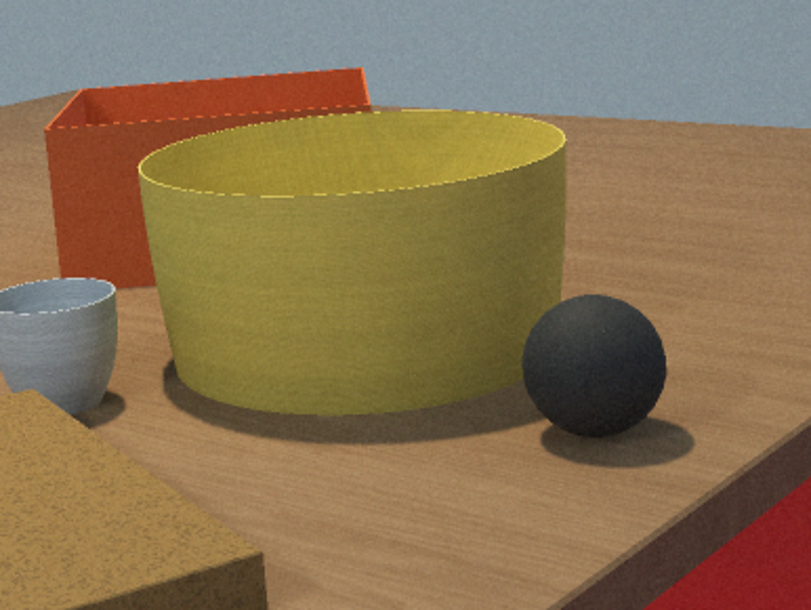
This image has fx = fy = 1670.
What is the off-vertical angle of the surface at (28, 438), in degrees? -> about 90°
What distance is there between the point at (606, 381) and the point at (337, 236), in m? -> about 0.148 m
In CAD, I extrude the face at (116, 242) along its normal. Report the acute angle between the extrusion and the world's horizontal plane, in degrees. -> about 0°
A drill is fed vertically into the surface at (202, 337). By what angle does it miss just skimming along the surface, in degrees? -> about 7°
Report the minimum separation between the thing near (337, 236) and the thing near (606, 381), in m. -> about 0.041 m
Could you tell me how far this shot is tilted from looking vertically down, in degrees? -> about 74°
